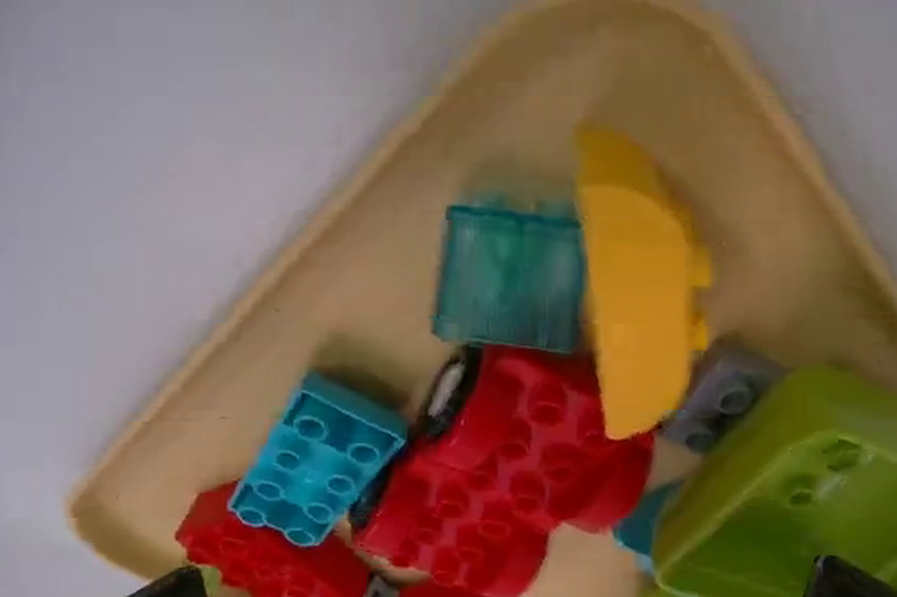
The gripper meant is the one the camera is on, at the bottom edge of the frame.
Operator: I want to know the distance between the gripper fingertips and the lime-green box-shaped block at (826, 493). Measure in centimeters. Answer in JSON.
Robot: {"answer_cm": 11.7}
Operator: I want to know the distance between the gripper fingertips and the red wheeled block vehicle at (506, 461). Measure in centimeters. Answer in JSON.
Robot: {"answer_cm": 7.3}
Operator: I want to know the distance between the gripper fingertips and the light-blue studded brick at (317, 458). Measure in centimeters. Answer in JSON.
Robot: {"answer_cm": 10.1}
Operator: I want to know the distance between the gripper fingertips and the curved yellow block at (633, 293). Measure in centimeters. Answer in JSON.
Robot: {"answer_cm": 6.5}
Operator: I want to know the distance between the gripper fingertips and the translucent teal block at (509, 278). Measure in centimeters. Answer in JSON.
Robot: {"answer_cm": 7.1}
